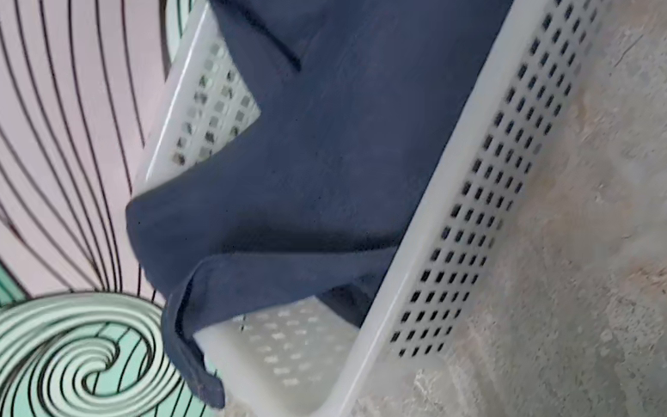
Distance (the point at x=81, y=294, the point at x=260, y=82) (cm) ... 19.7
the point at x=470, y=105 to the point at x=386, y=13 dist (cm) ... 7.4
distance camera to the point at x=662, y=203 (cm) ... 25.7
camera-nearest of the point at x=470, y=105 and the point at x=81, y=294 ... point at x=470, y=105
farther object (the point at x=260, y=82 | the point at x=386, y=13) ... point at x=260, y=82
depth reading for the point at x=568, y=66 (cm) ... 27.8
